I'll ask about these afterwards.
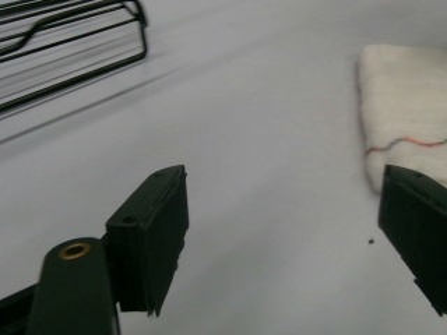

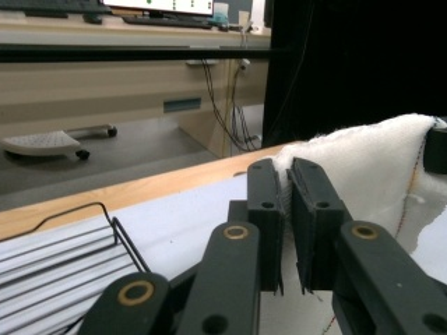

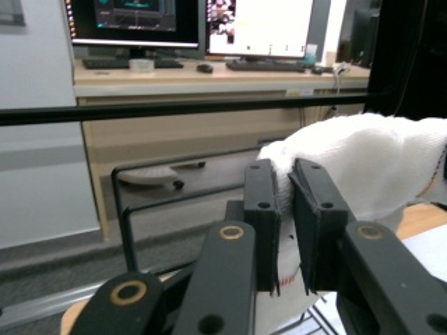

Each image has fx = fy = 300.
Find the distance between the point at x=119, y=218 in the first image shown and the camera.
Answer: 7.3 centimetres
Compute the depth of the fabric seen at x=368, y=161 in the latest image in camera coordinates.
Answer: 11.9 centimetres
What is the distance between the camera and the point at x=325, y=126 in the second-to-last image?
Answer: 163.4 centimetres
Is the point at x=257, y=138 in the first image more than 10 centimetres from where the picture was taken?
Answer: yes
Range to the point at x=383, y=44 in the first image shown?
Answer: 26.7 centimetres
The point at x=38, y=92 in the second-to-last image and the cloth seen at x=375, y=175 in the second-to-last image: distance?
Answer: 142.0 centimetres
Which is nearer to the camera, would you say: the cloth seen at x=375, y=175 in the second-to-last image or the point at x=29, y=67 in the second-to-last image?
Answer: the cloth seen at x=375, y=175 in the second-to-last image
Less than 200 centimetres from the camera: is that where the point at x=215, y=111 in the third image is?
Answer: yes
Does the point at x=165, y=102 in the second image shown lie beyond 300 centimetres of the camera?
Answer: no
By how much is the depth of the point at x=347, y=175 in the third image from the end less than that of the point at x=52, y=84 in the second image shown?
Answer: 109.2 centimetres
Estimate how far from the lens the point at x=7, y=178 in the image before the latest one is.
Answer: 159.3 centimetres
